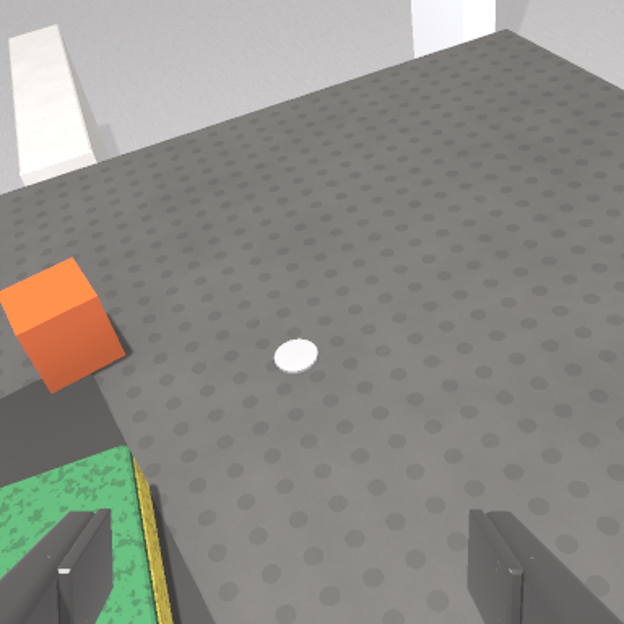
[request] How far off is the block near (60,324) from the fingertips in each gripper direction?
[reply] Travel 10.1 cm to the left, 1.5 cm up and 18.9 cm forward.
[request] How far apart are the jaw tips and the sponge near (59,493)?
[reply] About 15.1 cm from the sponge near (59,493).
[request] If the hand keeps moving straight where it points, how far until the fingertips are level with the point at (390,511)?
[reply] Still 12.5 cm.
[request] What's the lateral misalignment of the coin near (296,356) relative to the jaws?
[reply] Estimate: 0.3 cm to the right.
